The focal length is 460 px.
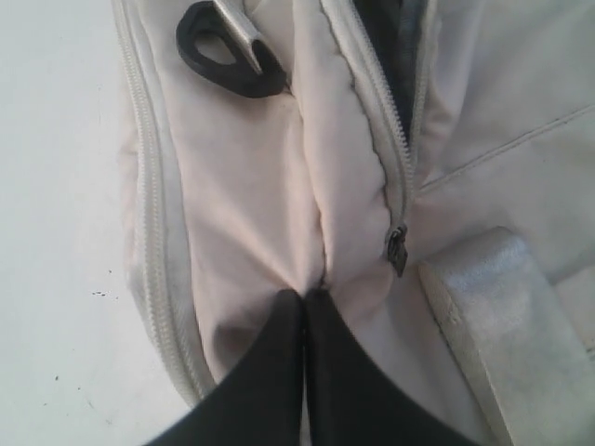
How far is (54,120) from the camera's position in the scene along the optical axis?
37.8 cm

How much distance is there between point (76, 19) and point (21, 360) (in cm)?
29.3

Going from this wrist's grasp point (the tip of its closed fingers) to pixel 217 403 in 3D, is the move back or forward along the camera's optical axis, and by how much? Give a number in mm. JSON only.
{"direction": "back", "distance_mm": 50}

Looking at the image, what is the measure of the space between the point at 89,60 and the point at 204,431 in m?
0.404

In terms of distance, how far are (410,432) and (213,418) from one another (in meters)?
0.027

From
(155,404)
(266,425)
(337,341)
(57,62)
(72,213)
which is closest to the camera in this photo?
(266,425)

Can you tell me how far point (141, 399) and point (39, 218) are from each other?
6.17 inches

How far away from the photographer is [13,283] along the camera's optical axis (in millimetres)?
327

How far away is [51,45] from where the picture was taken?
0.410 metres

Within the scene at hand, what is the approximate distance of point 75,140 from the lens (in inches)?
14.47

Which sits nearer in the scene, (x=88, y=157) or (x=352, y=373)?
(x=352, y=373)

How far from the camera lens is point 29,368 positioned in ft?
0.995

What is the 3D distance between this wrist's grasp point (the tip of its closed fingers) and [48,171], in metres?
0.314

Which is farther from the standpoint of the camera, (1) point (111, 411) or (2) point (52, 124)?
(2) point (52, 124)

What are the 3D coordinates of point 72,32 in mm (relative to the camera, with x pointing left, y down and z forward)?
(199, -151, 412)

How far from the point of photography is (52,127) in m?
0.375

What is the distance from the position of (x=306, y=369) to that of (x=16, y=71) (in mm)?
422

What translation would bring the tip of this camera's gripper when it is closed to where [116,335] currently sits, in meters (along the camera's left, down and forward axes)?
(0.120, 0.056, 0.184)

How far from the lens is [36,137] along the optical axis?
0.374m

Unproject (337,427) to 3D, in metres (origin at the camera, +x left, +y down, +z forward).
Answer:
(-0.006, 0.031, 0.063)

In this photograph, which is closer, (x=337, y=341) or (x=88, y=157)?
(x=337, y=341)

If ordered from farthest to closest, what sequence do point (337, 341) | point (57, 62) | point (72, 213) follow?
point (57, 62) → point (72, 213) → point (337, 341)

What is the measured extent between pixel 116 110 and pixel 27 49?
118mm

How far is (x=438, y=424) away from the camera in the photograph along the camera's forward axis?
0.063m

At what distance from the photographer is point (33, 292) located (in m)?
0.323

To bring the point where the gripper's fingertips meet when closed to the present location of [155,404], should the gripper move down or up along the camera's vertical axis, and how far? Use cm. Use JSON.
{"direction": "down", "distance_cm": 9.3}

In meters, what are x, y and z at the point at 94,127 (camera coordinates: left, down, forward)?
(0.162, -0.060, 0.371)
